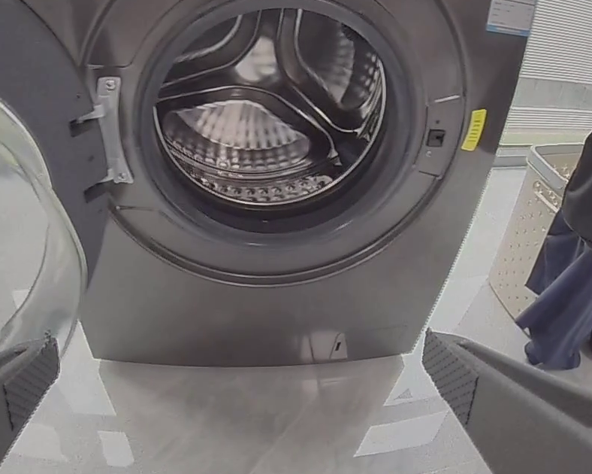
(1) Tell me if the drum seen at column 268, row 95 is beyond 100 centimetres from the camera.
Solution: No.
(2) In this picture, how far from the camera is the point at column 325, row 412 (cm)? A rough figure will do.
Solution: 68 centimetres.
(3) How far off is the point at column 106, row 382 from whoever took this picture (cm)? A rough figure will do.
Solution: 65 centimetres.
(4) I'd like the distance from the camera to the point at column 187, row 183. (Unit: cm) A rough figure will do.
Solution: 52 centimetres.
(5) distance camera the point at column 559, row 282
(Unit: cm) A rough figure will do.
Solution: 67 centimetres.
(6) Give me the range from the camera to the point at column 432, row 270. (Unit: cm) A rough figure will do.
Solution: 62 centimetres.
